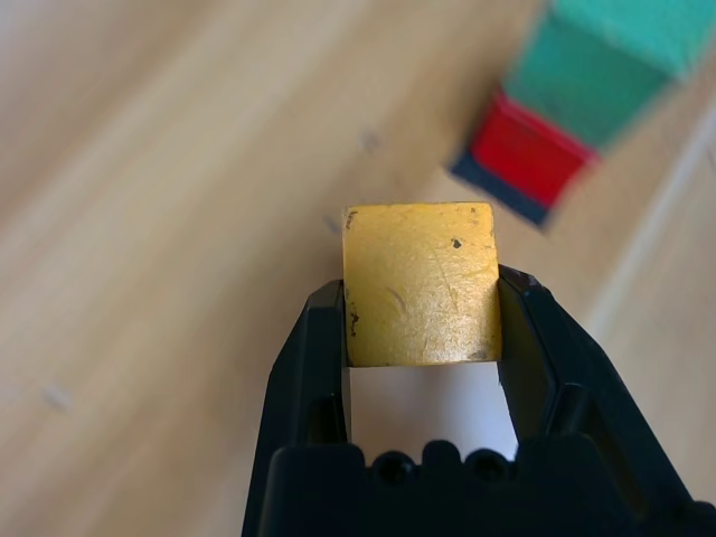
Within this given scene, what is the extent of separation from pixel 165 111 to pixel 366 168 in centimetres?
9.4

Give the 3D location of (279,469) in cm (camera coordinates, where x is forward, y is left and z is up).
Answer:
(6.0, 1.1, -2.7)

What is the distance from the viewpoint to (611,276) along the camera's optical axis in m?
0.18

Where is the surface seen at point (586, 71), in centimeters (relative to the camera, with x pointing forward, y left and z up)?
(12.6, -6.5, 5.8)

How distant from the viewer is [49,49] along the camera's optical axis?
204 mm

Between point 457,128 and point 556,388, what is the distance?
142 millimetres

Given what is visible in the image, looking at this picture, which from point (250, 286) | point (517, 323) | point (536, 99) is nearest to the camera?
point (517, 323)

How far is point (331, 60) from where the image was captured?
203 mm

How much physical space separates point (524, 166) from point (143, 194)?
156 millimetres

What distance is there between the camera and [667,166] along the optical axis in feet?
0.62

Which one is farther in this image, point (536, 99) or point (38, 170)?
point (38, 170)

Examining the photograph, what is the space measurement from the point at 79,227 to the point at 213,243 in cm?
5.7

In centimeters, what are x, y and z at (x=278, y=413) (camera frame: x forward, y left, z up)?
(7.9, 1.5, -2.6)

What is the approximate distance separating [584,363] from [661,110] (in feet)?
0.56

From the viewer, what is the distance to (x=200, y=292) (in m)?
0.17

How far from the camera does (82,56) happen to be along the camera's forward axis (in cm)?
20.3

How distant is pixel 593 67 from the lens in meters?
0.12

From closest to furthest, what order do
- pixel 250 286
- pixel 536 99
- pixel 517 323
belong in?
pixel 517 323, pixel 536 99, pixel 250 286

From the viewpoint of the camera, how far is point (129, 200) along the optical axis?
0.606ft

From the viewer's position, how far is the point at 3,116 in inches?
7.65

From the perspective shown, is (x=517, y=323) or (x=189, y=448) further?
(x=189, y=448)

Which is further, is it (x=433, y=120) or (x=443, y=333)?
(x=433, y=120)
